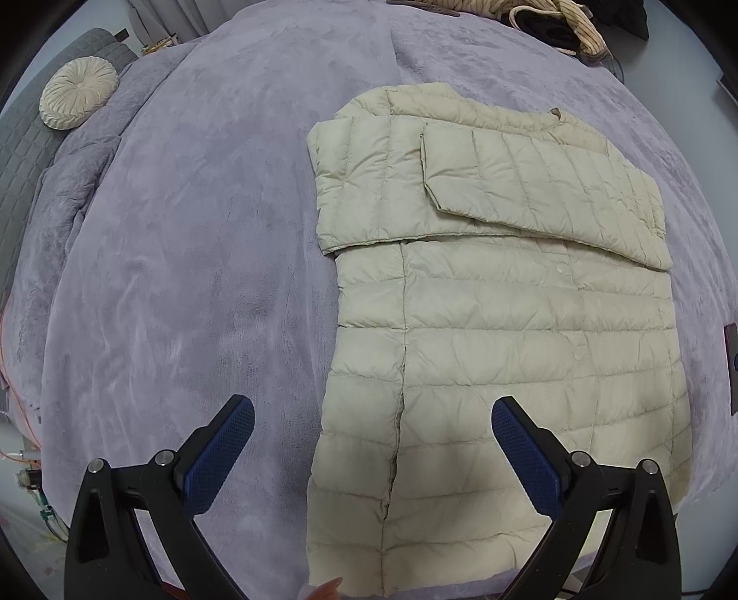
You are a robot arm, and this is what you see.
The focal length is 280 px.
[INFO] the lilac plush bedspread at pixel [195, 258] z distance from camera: 0.266 m
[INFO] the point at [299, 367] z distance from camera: 0.234 m
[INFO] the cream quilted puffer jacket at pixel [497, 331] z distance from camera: 0.204 m
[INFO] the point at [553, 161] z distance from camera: 0.242 m
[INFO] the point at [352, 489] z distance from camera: 0.168 m
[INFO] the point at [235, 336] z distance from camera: 0.242 m
